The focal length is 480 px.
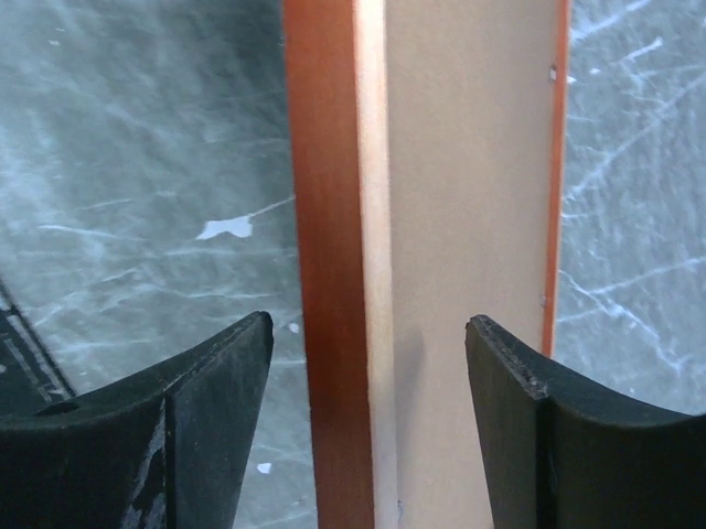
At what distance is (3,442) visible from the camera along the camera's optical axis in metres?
0.049

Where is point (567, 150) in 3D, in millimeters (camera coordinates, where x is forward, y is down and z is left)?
(402, -99, -187)

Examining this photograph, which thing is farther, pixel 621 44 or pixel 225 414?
pixel 621 44

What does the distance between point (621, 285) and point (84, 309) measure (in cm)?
45.9

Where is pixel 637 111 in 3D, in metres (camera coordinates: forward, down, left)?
(0.423, -0.142, -0.264)

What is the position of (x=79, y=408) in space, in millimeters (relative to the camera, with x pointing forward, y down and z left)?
(79, 23, 44)

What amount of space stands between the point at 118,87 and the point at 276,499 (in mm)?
299

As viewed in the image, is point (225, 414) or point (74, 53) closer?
point (225, 414)

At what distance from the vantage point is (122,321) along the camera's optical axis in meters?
0.301

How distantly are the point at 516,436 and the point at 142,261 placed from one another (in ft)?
0.866

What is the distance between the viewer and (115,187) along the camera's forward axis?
0.937ft

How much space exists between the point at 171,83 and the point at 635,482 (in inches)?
11.85

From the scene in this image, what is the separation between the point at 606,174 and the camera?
1.391ft

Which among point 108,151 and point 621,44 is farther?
point 621,44

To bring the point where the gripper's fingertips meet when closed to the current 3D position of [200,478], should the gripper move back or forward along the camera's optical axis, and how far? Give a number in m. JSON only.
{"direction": "back", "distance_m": 0.053}

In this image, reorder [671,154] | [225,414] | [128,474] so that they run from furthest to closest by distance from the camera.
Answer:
1. [671,154]
2. [225,414]
3. [128,474]

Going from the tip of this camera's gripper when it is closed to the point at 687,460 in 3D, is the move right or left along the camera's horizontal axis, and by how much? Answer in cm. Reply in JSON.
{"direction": "right", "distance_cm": 2.6}

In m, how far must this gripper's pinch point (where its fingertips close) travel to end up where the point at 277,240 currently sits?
0.188

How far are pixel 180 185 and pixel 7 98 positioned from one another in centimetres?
9.3

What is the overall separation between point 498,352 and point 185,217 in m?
0.244

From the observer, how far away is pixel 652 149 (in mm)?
440

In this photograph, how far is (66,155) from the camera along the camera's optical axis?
0.899ft

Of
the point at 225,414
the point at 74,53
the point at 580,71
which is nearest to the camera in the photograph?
the point at 225,414

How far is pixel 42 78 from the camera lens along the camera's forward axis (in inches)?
10.37

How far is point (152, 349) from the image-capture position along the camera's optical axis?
12.22 inches

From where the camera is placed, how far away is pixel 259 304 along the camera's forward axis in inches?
12.98

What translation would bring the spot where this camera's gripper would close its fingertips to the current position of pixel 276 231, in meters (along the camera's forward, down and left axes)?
(0.175, -0.040, 0.056)
